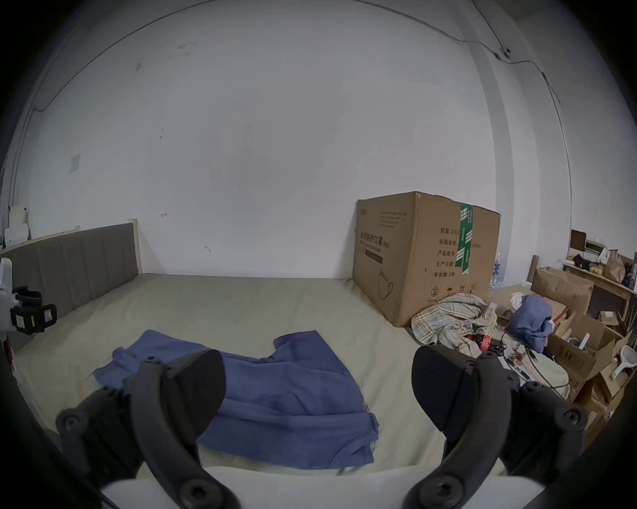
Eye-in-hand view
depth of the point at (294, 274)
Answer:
120.6 cm.
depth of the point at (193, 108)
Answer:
88.3 cm.
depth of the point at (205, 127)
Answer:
93.5 cm.
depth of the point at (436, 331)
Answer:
53.9 cm.
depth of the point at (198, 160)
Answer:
97.9 cm.
